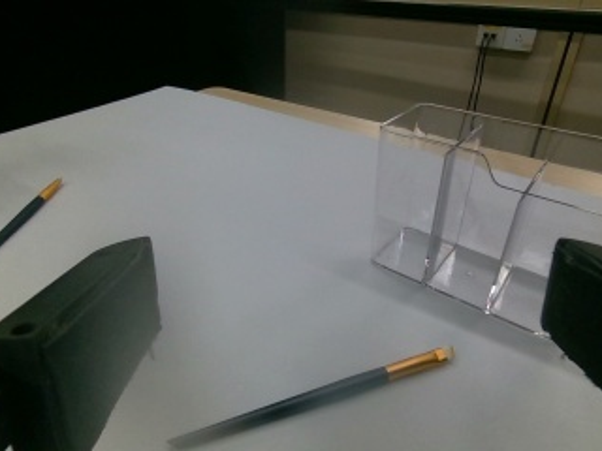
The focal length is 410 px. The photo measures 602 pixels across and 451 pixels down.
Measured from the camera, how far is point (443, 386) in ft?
0.670

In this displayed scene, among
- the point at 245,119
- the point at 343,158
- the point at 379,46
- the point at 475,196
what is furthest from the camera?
the point at 379,46

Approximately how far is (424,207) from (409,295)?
5.9 centimetres

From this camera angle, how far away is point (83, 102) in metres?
1.170

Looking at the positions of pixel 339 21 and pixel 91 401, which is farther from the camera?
pixel 339 21

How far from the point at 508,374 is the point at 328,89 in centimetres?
170.6

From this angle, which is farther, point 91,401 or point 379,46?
point 379,46

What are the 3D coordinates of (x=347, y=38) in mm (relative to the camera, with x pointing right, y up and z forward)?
(184, 746, 1614)

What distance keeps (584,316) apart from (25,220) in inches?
15.41

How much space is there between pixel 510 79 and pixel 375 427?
144.9cm

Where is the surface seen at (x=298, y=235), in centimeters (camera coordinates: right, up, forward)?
(-0.2, -0.8, 31.8)

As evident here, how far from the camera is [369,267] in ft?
0.933

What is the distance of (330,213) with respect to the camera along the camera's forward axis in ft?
1.133

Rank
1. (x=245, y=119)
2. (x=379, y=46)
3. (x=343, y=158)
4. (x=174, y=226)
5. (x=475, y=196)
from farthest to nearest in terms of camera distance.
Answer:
(x=379, y=46) > (x=245, y=119) > (x=343, y=158) > (x=174, y=226) > (x=475, y=196)

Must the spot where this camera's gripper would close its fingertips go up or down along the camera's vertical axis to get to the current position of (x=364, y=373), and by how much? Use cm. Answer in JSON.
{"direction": "down", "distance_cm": 6.9}

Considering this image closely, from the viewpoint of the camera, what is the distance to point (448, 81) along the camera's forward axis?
1453 mm

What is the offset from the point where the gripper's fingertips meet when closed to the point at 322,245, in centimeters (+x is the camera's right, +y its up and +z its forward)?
(0.5, -0.9, 19.6)

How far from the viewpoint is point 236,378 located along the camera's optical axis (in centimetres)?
21.3

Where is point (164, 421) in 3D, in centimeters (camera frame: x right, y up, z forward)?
(-6.4, -9.3, 19.4)

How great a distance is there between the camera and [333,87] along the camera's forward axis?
5.758ft

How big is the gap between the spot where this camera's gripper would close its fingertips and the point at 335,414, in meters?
0.118

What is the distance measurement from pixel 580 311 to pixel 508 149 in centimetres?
19.0

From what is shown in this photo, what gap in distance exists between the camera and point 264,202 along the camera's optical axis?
1.193 feet

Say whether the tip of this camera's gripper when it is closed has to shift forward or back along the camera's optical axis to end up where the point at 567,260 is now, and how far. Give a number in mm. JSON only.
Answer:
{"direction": "back", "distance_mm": 31}

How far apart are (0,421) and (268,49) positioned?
151.6cm

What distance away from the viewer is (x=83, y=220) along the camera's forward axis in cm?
34.5

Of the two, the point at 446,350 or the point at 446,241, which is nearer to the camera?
the point at 446,350
